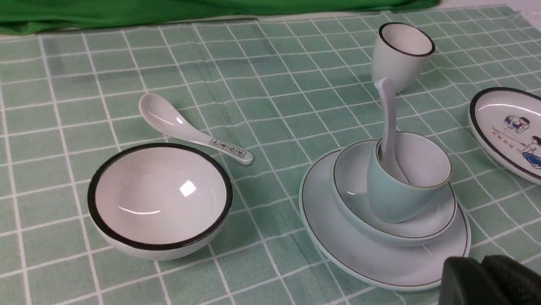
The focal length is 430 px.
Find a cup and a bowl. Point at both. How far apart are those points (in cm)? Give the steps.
Cup: at (404, 48), depth ≈ 59.1 cm
Bowl: at (161, 189), depth ≈ 39.5 cm
Difference across the image ≈ 32.3 cm
Depth difference = 59.1 − 39.5 = 19.6 cm
Distance = √(difference across the image² + depth difference²) = √(32.3² + 19.6²) = 37.8 cm
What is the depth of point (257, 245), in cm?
41.1
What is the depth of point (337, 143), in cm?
53.0
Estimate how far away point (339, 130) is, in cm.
54.7
